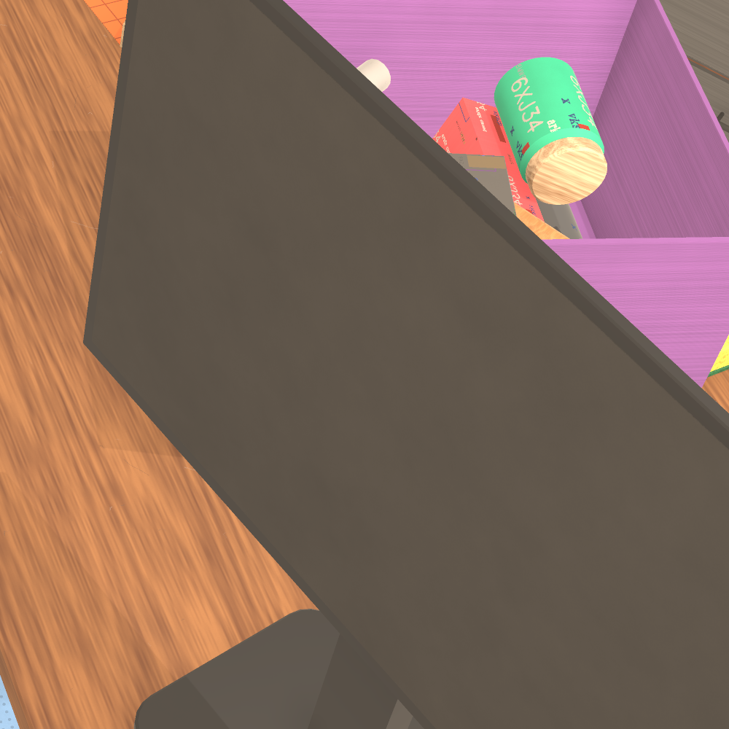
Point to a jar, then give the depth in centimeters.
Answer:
(550, 130), 142.6 centimeters

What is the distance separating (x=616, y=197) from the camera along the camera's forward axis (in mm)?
1588

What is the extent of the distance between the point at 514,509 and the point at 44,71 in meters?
0.848

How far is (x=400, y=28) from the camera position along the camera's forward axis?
59.26 inches

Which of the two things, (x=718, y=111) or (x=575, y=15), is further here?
(x=718, y=111)

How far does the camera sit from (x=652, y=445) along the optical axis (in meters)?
0.841

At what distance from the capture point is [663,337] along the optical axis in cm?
139.8

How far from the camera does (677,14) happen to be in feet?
9.786

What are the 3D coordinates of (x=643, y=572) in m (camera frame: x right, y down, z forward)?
(0.131, 0.098, 0.881)

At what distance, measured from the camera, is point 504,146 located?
58.49 inches

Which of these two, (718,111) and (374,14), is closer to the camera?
(374,14)

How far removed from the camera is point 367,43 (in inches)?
59.44

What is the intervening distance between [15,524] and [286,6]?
52.2cm

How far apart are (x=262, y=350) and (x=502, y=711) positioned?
0.793ft

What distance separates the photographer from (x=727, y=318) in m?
1.397

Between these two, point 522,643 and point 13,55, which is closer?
point 522,643

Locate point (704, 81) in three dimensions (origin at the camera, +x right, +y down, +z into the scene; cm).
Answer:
(58.0, -48.3, 320.2)

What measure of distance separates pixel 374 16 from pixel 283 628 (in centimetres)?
50.3
